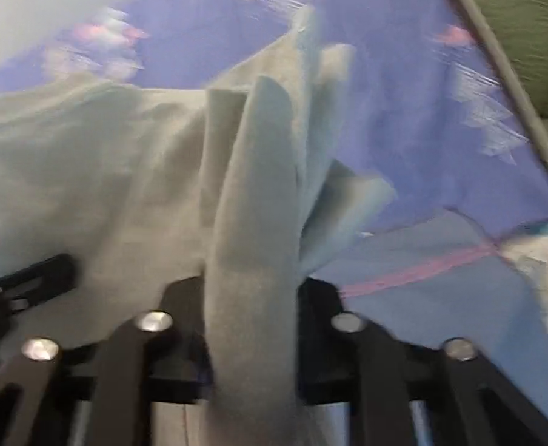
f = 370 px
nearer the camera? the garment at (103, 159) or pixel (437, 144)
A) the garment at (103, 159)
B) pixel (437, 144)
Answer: A)
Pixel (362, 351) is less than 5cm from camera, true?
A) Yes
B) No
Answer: B)
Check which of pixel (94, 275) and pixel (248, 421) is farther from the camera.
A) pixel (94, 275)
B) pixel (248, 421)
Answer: A)
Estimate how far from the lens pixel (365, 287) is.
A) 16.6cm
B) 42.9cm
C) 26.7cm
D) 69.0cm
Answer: B)
